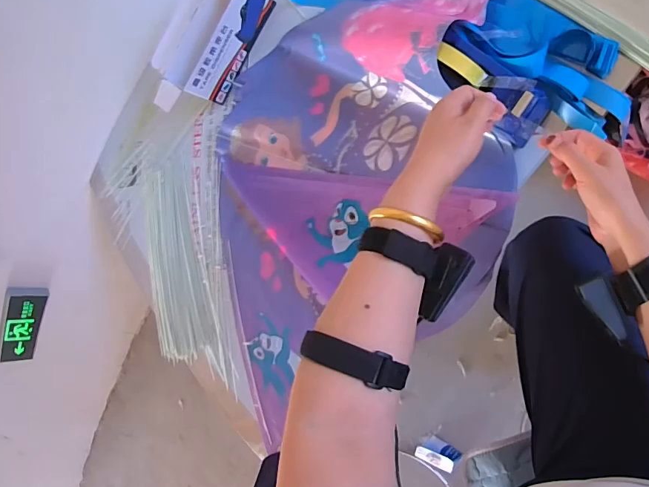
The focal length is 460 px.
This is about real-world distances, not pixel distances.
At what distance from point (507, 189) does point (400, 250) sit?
278 mm

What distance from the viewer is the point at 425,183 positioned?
365mm

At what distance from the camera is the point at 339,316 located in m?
0.339

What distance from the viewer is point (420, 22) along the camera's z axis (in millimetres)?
488

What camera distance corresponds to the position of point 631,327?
0.349m

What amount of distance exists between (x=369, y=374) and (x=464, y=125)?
0.729ft

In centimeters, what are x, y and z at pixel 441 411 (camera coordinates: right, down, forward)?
(27.3, 43.9, 110.0)

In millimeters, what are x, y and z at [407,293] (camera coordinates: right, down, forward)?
(63, 39, 352)

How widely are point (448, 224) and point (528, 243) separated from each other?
11.5cm

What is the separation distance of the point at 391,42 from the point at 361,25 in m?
0.076

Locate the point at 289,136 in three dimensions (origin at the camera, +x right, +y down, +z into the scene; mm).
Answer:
(-59, -165, 711)

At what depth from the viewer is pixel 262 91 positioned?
2.470ft

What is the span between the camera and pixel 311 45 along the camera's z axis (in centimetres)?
68.6

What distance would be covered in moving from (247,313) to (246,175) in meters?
0.229

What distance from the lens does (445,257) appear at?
37.6cm

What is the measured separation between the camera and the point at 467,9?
531mm

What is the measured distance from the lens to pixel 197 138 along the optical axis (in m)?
0.857
